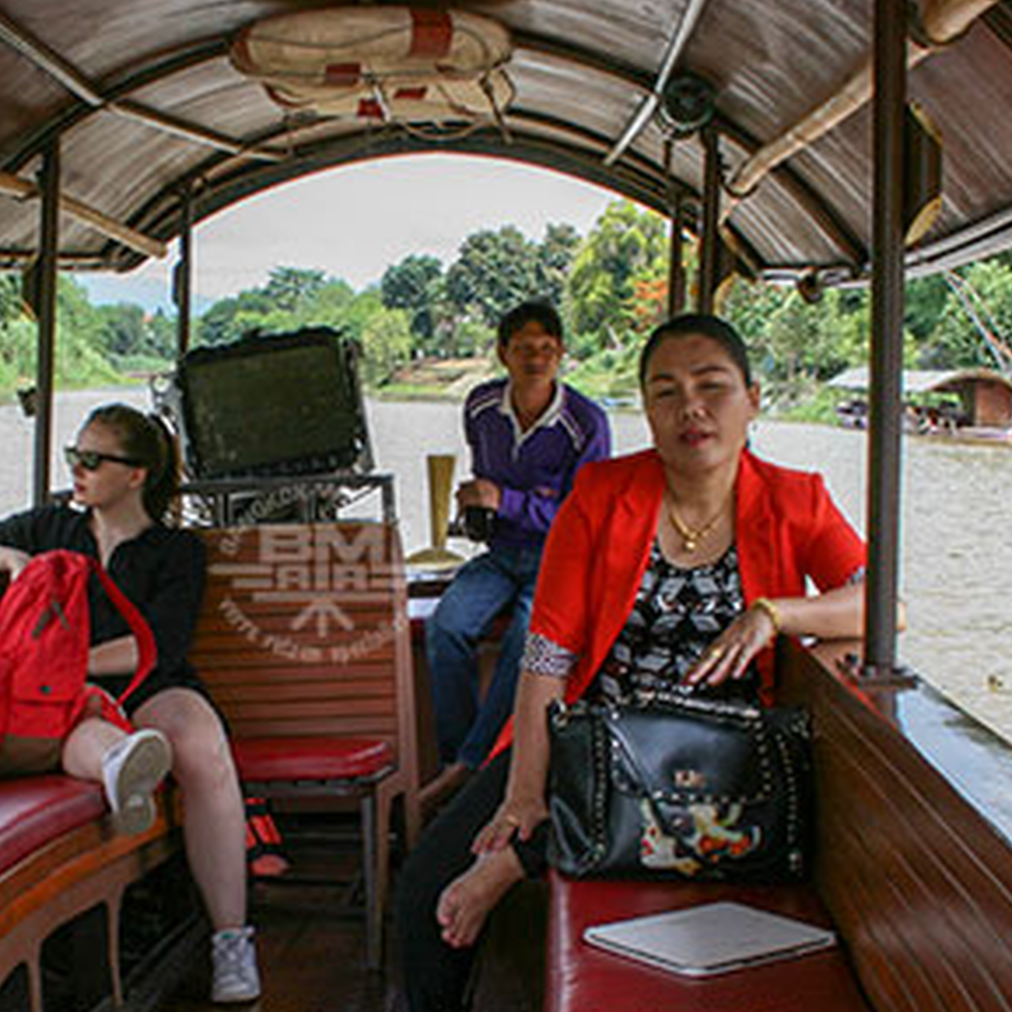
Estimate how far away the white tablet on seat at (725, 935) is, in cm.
232.0
